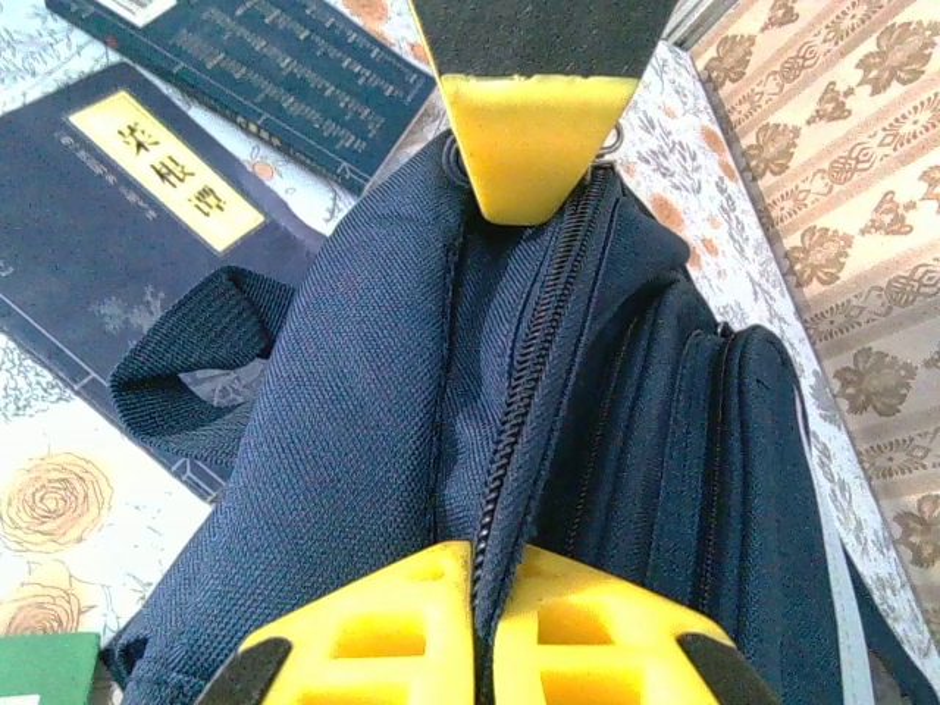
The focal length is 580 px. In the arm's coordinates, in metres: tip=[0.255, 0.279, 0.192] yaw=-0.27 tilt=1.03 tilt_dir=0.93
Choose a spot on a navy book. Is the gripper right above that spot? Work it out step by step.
Navy book: pixel (132, 221)
Spot straight below the gripper: (248, 623)
Gap right in the picture ≈ -0.081 m
Gap up in the picture ≈ 0.164 m
Picture right, in the arm's axes = (cos(yaw), sin(yaw)) = (cos(-0.27), sin(-0.27)) = (0.964, -0.267)
Picture up, in the arm's axes = (-sin(yaw), cos(yaw)) = (0.267, 0.964)
Move = gap right · picture right + gap up · picture up = -0.081 · (0.964, -0.267) + 0.164 · (0.267, 0.964) = (-0.034, 0.180) m
Goal = tip + move = (0.255, 0.279) + (-0.034, 0.180) = (0.221, 0.459) m
Distance to move = √((-0.034)² + 0.180²) = 0.183 m
Lined up (within 0.02 m)? 0.183 ≥ 0.02, so no
